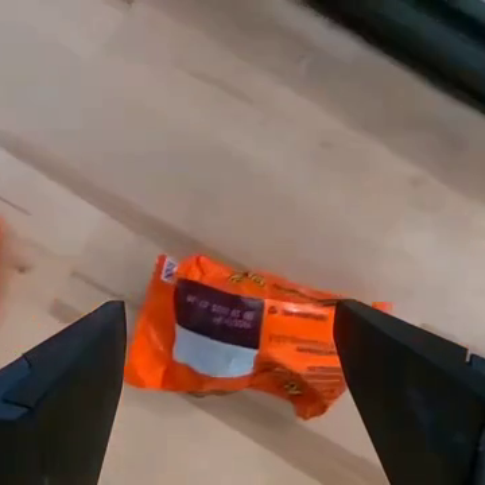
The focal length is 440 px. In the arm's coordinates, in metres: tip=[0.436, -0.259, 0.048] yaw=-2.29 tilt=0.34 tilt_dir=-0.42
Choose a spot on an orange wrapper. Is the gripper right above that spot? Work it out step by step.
Orange wrapper: pixel (235, 325)
Where the gripper would land: (242, 305)
Error right in the image ≈ -0.002 m
Error up in the image ≈ -0.006 m
Image right, in the arm's axes = (cos(yaw), sin(yaw)) = (cos(-2.29), sin(-2.29)) = (-0.659, -0.752)
Image up, in the arm's axes = (-sin(yaw), cos(yaw)) = (0.752, -0.659)
Move = error right * image right + error up * image up = -0.002 * (-0.659, -0.752) + (-0.006) * (0.752, -0.659) = (-0.003, 0.005) m
New position = tip + move = (0.436, -0.259) + (-0.003, 0.005) = (0.433, -0.254) m
Distance to move = sqrt((-0.003)^2 + 0.005^2) = 0.006 m
Lined up (within 0.02 m)? 0.006 < 0.02, so yes
